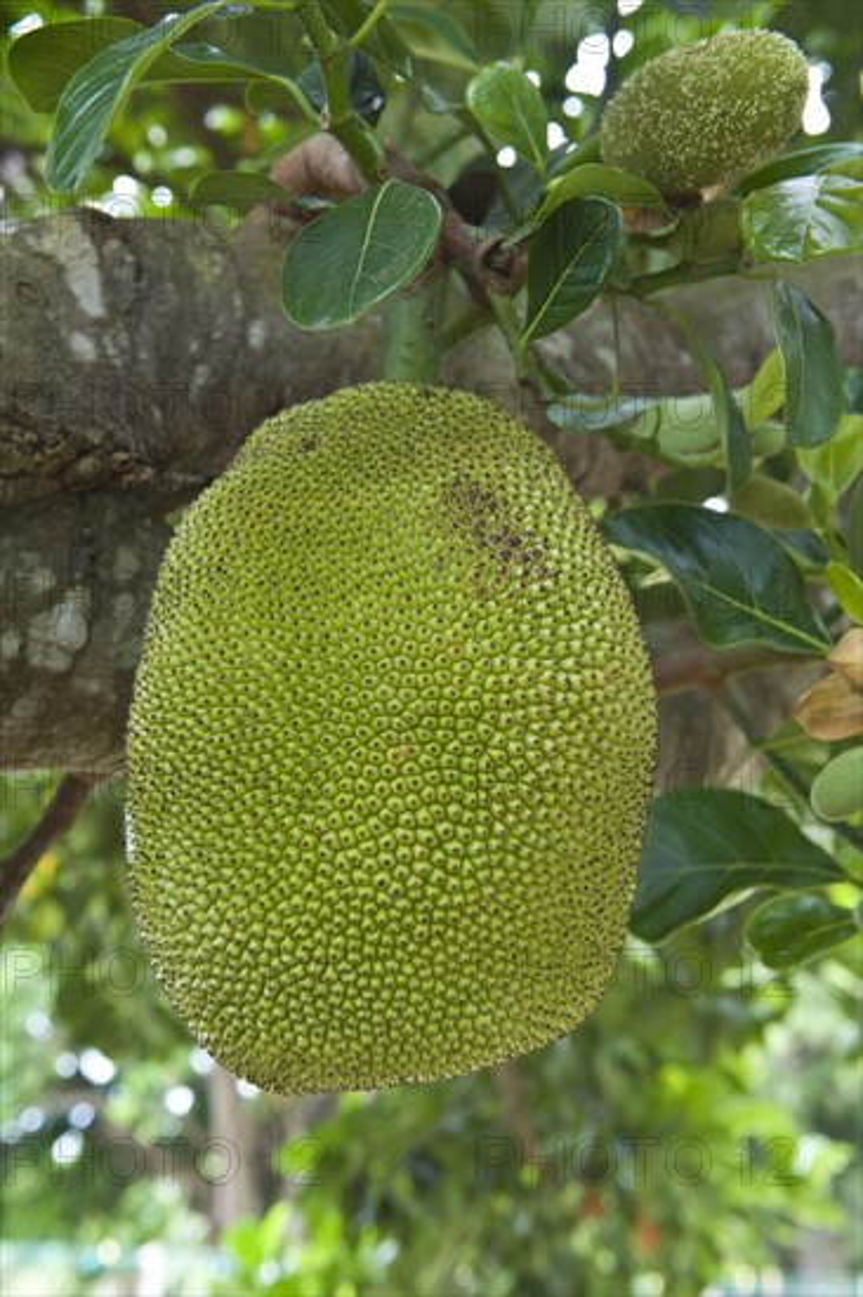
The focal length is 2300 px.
In three-dimensional space, how far apart are the fruit stem near (413, 333) and the jackfruit near (390, 746)? (Unit: mm) Digits only. Answer: 287
How much further away from here is pixel (732, 331) than the green leaf near (725, 576)? (Unit: mm) Digits only. Answer: 359
how far apart the green leaf near (725, 576) and pixel (326, 253)
(Unit: mm) Digits only. Answer: 322
Looking at this photo, what's the depth of the fruit stem near (413, 333)? (Unit: mm) Digits only. Answer: 1259
How far away does the jackfruit near (390, 746) sit from the point where this was shot? (Unit: mm) Digits only. Answer: 1072
